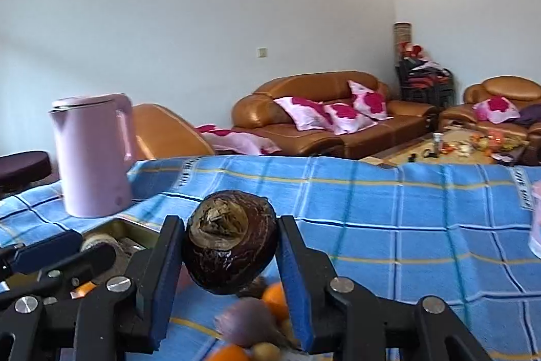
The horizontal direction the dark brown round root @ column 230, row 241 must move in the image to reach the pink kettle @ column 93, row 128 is left.
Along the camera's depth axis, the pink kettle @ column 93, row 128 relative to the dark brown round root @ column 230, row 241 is farther.
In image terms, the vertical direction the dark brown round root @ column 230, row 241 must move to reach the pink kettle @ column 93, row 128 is up.
